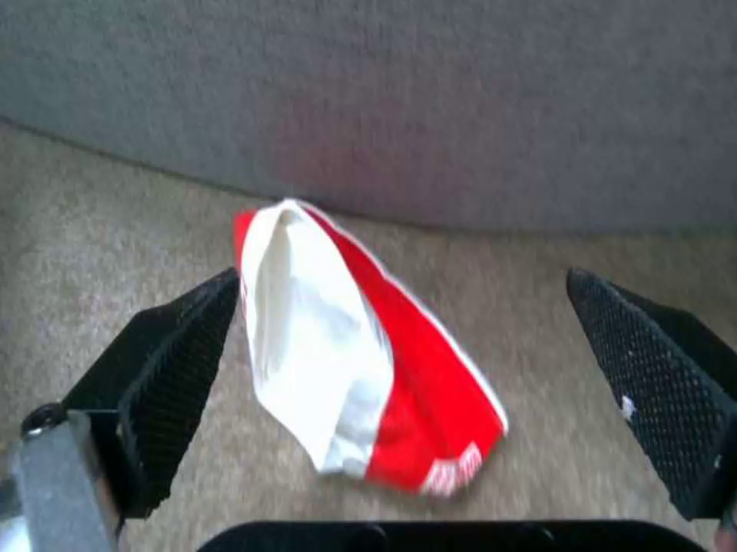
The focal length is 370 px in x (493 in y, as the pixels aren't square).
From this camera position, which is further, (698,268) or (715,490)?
(698,268)

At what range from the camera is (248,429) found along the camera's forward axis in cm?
20.2

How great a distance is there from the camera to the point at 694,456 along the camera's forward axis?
72 millimetres

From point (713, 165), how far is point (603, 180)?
5.5 centimetres

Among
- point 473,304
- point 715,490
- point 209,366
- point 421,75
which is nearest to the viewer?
point 715,490

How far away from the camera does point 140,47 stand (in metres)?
0.197

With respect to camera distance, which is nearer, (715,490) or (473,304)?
(715,490)

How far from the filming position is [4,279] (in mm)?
229

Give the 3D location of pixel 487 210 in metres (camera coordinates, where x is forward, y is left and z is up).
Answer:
(0.241, -0.074, 0.032)

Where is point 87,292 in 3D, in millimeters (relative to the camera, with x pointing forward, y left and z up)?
(229, 176, -8)

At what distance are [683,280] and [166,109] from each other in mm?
333

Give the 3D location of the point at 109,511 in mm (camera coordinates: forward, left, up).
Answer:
(61, 43, -29)

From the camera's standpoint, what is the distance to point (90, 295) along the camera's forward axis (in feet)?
0.749

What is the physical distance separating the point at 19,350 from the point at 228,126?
154 mm

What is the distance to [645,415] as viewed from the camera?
0.277 ft

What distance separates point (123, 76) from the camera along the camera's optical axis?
0.212 m

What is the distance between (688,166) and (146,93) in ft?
1.018

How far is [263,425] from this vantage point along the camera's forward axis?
20.3 cm

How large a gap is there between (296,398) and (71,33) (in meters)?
0.190

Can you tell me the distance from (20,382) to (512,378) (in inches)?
10.90

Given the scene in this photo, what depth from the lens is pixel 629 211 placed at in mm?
235

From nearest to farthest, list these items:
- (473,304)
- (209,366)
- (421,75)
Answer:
(209,366), (421,75), (473,304)

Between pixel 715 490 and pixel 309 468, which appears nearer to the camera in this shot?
pixel 715 490
